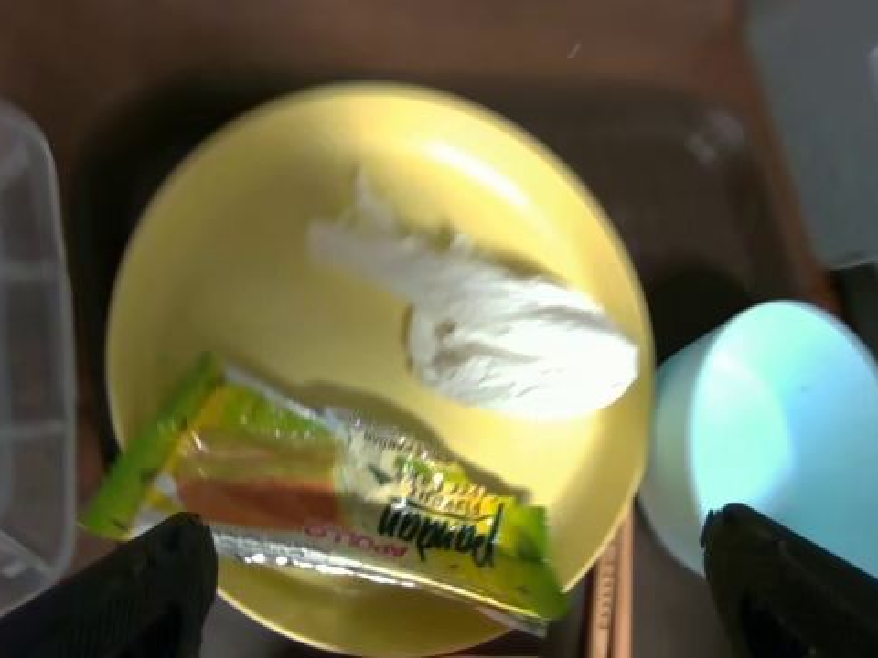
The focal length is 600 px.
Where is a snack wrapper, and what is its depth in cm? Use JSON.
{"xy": [322, 492], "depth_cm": 17.6}
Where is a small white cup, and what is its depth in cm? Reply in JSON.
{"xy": [776, 417], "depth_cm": 27.1}
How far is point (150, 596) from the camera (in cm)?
7.7
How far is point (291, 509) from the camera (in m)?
0.168
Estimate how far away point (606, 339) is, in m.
0.204
